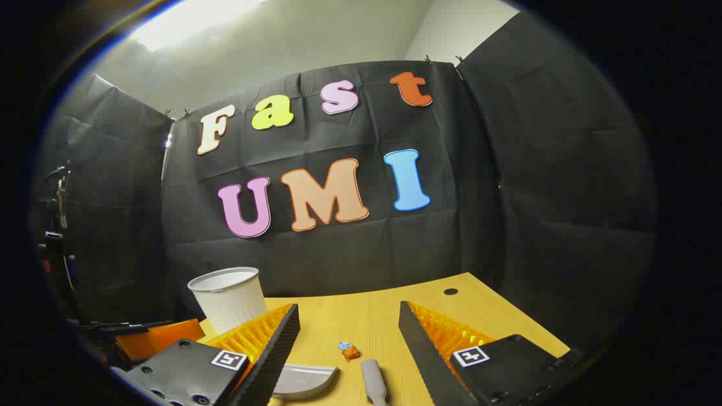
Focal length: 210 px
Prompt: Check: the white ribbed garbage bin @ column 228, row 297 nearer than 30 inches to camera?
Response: yes

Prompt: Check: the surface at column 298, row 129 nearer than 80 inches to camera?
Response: yes

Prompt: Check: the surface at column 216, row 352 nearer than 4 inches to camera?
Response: yes

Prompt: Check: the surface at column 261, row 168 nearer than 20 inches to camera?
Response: no

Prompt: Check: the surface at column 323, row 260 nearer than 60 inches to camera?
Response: yes

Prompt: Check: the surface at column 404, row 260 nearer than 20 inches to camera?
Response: no

